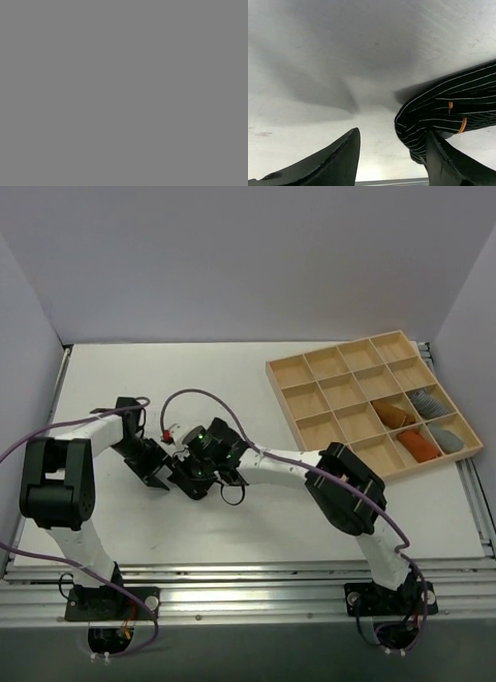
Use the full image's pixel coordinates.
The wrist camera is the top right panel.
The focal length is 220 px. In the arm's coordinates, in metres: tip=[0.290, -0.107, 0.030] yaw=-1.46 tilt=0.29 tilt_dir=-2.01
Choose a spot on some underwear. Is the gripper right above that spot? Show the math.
Underwear: at (492, 93)
Going straight down, the gripper lands at: (387, 107)
Error right in the image: about 0.074 m
Error up in the image: about 0.007 m
Image right, in the arm's axes = (cos(yaw), sin(yaw)) = (cos(-1.46), sin(-1.46)) = (0.111, -0.994)
Image up, in the arm's axes = (-sin(yaw), cos(yaw)) = (0.994, 0.111)
Move = error right * image right + error up * image up = 0.074 * (0.111, -0.994) + 0.007 * (0.994, 0.111) = (0.015, -0.073) m
Target = tip + move = (0.290, -0.107) + (0.015, -0.073) = (0.305, -0.180) m
Length of the move = sqrt(0.015^2 + (-0.073)^2) = 0.075 m
Lined up (within 0.02 m)? 0.075 >= 0.02, so no
